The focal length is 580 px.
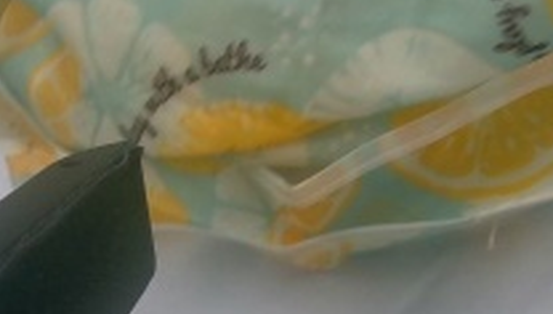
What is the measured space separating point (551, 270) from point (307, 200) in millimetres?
57

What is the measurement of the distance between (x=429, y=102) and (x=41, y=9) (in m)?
0.09

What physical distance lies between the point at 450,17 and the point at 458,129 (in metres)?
0.03

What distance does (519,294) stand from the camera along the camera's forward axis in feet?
0.39

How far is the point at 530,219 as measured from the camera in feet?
0.41

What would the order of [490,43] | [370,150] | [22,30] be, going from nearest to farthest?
[490,43] < [370,150] < [22,30]

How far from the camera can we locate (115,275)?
87 millimetres

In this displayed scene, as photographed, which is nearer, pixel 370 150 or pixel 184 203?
pixel 370 150

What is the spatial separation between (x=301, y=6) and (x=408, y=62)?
2.2 centimetres

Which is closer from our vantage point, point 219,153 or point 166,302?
point 219,153

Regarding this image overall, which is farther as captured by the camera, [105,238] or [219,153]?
[219,153]

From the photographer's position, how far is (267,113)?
118 millimetres

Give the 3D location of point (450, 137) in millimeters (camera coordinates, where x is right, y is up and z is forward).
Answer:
(39, 5, 124)

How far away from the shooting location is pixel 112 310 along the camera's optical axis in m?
0.09

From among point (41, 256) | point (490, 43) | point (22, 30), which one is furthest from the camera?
point (22, 30)

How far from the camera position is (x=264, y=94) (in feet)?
0.38

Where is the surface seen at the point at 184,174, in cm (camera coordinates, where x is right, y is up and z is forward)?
(-2.3, -0.5, 15.8)

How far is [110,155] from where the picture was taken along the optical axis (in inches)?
3.69

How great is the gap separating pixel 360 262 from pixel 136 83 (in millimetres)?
64

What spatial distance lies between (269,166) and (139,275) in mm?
42

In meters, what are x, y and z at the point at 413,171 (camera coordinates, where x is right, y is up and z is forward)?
(0.031, -0.003, 0.128)

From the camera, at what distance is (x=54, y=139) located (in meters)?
0.15

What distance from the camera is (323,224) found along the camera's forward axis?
126mm
